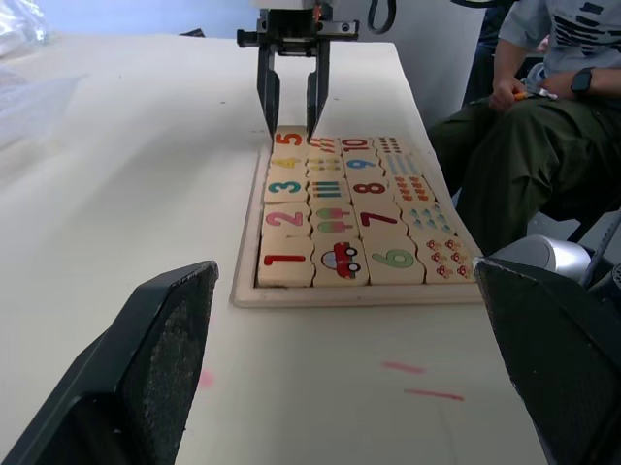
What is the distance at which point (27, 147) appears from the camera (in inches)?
12.34

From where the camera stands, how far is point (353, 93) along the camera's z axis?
1.477 ft

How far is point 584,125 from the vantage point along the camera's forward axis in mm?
869

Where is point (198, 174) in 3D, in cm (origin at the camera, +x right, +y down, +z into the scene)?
(-8.4, -4.3, 28.5)

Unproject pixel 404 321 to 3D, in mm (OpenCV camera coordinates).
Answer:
(43, 41, 174)

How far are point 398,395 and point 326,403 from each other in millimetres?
28

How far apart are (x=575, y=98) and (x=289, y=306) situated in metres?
1.059

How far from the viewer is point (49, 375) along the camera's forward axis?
14.7 centimetres

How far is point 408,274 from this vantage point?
0.629ft

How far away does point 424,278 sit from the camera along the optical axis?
19.1 centimetres

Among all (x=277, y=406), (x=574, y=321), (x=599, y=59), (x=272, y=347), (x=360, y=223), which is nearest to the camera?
(x=574, y=321)

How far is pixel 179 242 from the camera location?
0.217 m

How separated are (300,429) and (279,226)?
0.118m

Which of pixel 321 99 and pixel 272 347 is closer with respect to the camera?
pixel 272 347

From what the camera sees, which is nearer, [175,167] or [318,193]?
[318,193]

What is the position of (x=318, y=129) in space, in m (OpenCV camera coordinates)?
(0.008, -0.096, 0.358)

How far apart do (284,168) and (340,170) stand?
1.61 inches

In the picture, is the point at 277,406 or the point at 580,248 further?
the point at 580,248

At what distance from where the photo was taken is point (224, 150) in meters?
0.319

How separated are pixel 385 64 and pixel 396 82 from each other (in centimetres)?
9.8

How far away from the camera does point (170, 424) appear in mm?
70

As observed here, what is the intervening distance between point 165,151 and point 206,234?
0.421ft

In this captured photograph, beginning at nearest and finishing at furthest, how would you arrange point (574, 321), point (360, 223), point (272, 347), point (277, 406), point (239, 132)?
point (574, 321) < point (277, 406) < point (272, 347) < point (360, 223) < point (239, 132)
